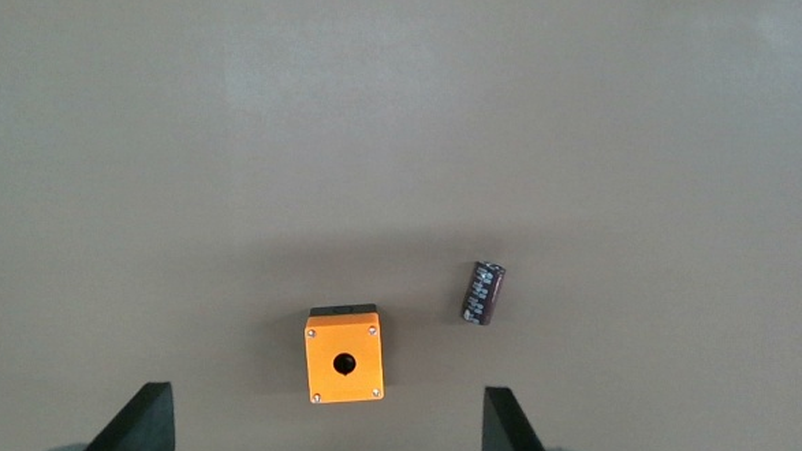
Ignoring sideways offset, the small dark ribbed block is ahead of the fingertips along the gripper's pointing direction by 0.374 m.
To line the gripper up with the small dark ribbed block, it needs to move 0.132 m to the right.
